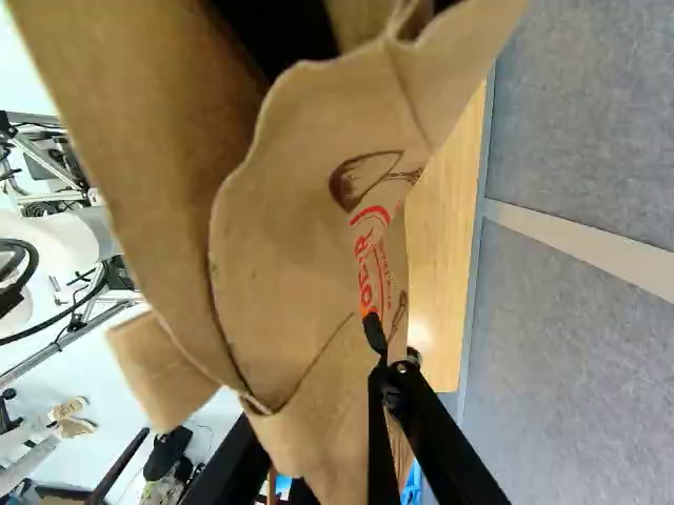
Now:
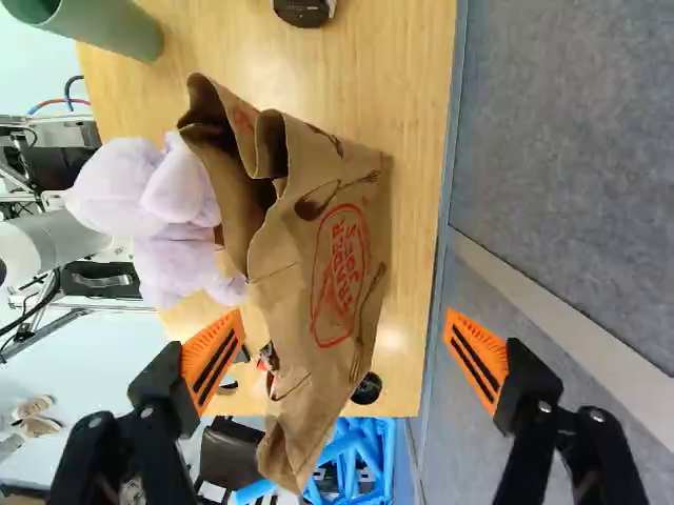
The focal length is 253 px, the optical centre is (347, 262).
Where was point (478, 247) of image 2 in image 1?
[523, 210]
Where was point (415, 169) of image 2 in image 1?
[454, 142]
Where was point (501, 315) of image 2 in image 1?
[554, 268]
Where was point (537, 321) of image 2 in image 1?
[596, 263]
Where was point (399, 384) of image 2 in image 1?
[438, 358]
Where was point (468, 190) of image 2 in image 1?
[507, 158]
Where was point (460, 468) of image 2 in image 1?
[508, 432]
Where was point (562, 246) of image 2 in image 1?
[621, 187]
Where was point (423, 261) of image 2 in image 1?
[462, 233]
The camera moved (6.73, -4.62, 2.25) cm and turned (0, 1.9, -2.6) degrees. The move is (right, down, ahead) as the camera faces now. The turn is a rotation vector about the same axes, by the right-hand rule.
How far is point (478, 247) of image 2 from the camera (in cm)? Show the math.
In image 1: (523, 210)
Lens distortion: small
Without the rotation = (523, 210) rotated by (0, -1.9, 2.6) degrees = (513, 219)
Shift in x = 513 − 478 = 35 px
Pixels from centre = 513 − 347 = 166 px
Depth = (focal length × move right − pixels from centre × move ahead) ÷ shift = (253 × 6.73 − 166 × 2.25) ÷ 35 = (1702.69 − 373.5) ÷ 35 = 1329.19 ÷ 35 = 38.0 cm
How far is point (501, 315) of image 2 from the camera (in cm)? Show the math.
In image 1: (554, 268)
Lens distortion: small
Without the rotation = (554, 268) rotated by (0, -1.9, 2.6) degrees = (540, 277)
Shift in x = 540 − 501 = 39 px
Pixels from centre = 540 − 347 = 193 px
Depth = (focal length × move right − pixels from centre × move ahead) ÷ shift = (253 × 6.73 − 193 × 2.25) ÷ 39 = (1702.69 − 434.25) ÷ 39 = 1268.44 ÷ 39 = 32.5 cm
